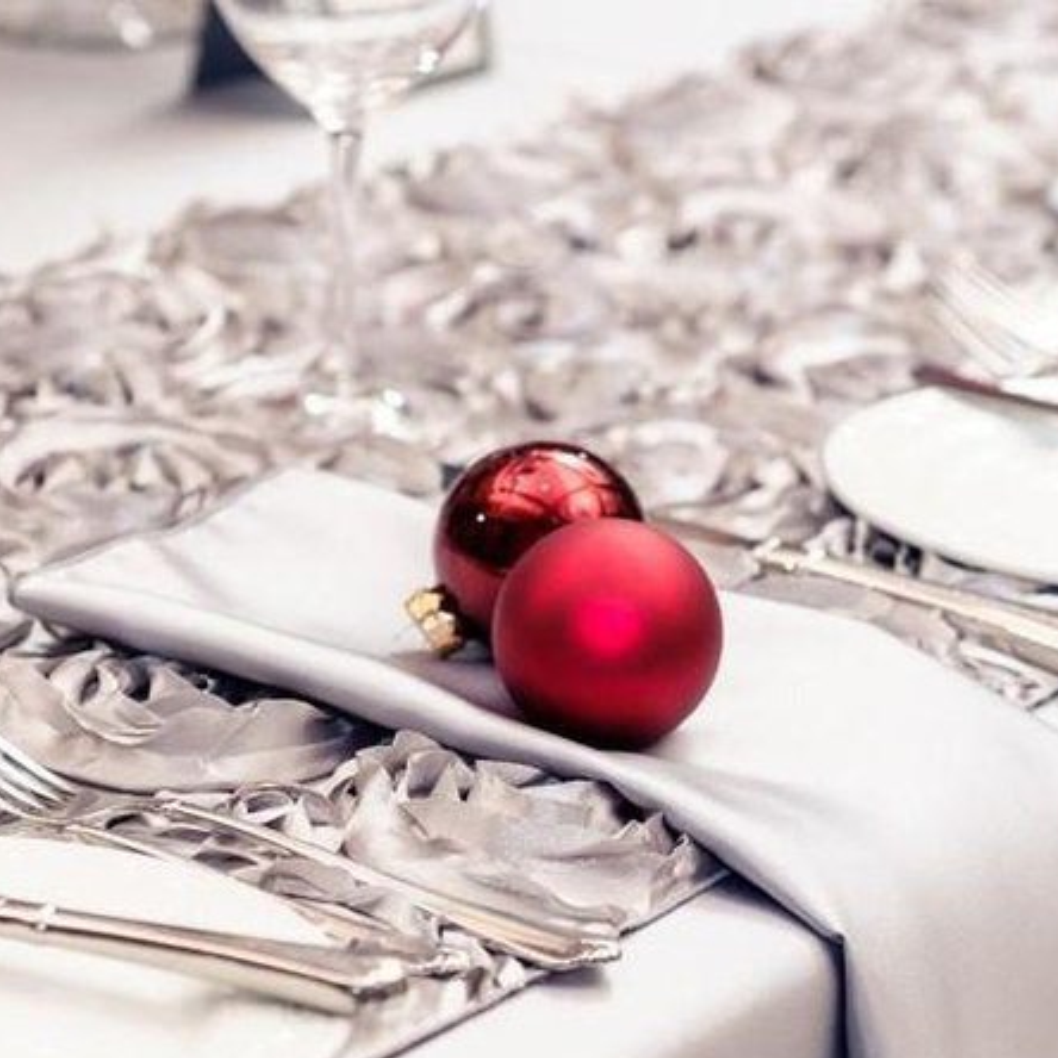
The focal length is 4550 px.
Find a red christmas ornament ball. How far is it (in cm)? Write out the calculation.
Position in the image: (608, 632)
Endpoints: (499, 606), (718, 661)
Apparent size = √((718 − 499)² + (661 − 606)²) = 226 px
Real size ≈ 5.9 cm
Depth = focal length × real size / apparent size = 4550 × 5.9 / 226 = 118.8 cm
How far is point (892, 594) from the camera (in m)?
1.294
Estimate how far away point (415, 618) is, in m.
1.233
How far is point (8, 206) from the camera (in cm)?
172.1
